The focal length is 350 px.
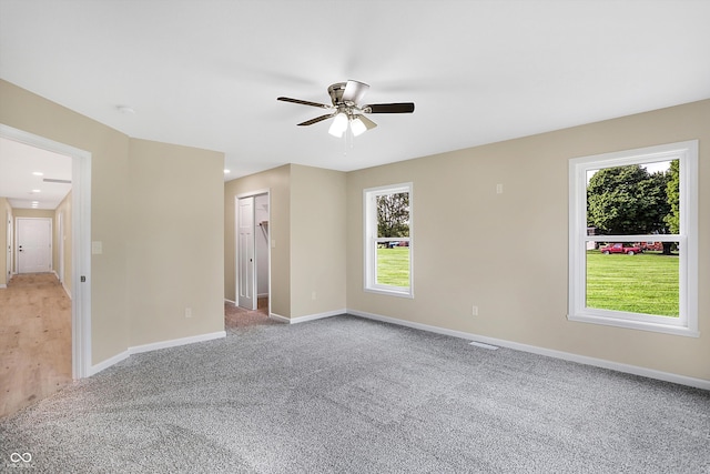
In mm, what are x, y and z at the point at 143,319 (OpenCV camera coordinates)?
(-2466, 958, 4109)

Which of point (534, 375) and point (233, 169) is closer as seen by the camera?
point (534, 375)

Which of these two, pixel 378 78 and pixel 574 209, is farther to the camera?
pixel 574 209

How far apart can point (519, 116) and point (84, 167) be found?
13.9 ft

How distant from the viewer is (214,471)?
1966 millimetres

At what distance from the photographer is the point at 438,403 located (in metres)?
2.79

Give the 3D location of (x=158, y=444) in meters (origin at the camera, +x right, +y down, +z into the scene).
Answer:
(-1.24, 1.31, 2.22)

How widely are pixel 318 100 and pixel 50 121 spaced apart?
2.27 m

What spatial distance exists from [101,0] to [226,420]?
2.61 meters

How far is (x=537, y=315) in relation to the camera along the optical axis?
13.1 ft

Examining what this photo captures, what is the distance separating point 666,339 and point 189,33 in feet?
14.7

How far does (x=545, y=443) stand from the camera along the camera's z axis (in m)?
2.24

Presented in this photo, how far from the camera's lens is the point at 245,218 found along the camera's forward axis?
6.59 m

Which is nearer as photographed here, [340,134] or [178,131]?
[340,134]

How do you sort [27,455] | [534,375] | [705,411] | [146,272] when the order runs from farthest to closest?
[146,272] > [534,375] > [705,411] > [27,455]

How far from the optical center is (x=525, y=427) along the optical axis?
7.96 feet

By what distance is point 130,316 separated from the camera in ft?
13.2

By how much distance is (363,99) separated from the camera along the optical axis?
295cm

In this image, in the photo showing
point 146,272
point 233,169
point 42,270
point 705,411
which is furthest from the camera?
point 42,270

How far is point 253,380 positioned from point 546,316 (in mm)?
3166

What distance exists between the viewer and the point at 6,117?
8.48ft

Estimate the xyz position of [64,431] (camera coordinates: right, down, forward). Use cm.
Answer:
(-196, 131, 238)

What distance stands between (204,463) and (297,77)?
2.56 m
